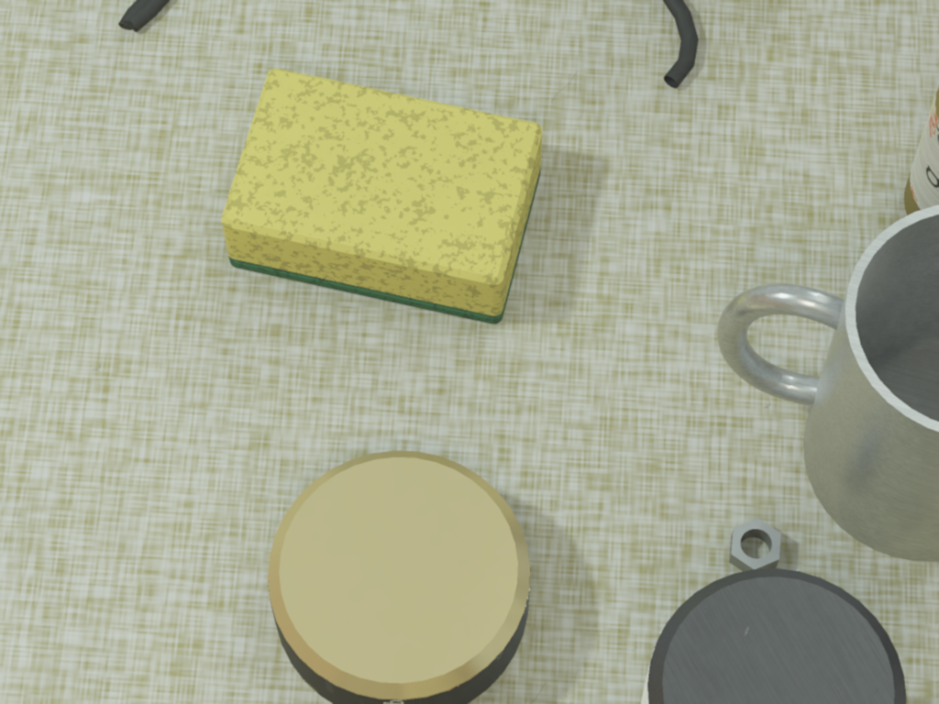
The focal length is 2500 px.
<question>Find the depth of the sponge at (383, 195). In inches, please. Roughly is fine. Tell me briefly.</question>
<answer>About 34 inches.</answer>
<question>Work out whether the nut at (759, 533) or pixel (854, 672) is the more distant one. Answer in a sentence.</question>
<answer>The nut at (759, 533) is farther.</answer>
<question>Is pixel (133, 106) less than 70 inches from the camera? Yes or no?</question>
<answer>Yes.</answer>
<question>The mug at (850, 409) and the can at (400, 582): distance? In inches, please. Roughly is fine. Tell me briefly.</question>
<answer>Around 6 inches, point to point.</answer>
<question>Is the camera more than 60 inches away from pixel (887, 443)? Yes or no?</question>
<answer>No.</answer>
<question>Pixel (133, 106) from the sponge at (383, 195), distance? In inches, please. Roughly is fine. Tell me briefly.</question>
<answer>4 inches or so.</answer>
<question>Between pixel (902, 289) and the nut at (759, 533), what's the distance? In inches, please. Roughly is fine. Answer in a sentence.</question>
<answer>I get 4 inches.</answer>
